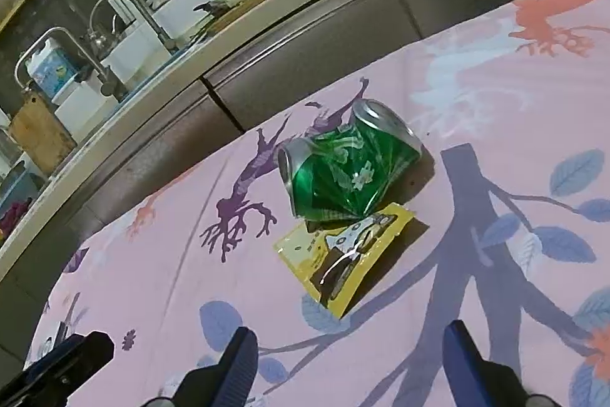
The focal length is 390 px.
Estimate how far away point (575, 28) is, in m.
0.281
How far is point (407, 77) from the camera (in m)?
0.372
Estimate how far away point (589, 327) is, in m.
0.148
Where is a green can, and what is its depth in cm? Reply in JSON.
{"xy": [340, 173], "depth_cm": 25.3}
